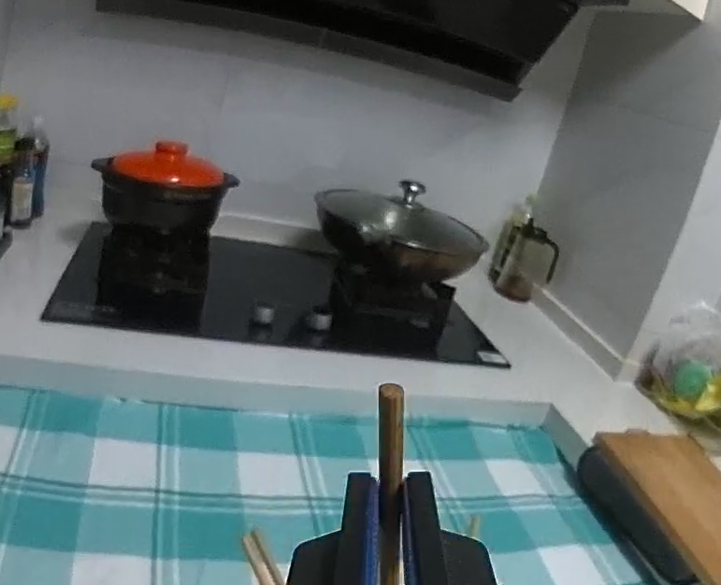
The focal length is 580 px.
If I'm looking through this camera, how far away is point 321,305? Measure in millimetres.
976 millimetres.

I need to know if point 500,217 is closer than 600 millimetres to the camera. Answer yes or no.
No.

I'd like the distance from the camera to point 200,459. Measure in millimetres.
634 millimetres.

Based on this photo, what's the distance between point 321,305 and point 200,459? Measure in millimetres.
401 millimetres.

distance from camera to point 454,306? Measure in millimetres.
1126 millimetres.

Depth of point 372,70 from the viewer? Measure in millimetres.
1155 millimetres.

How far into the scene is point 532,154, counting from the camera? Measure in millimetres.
1321 millimetres.

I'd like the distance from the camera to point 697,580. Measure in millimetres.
525 millimetres.

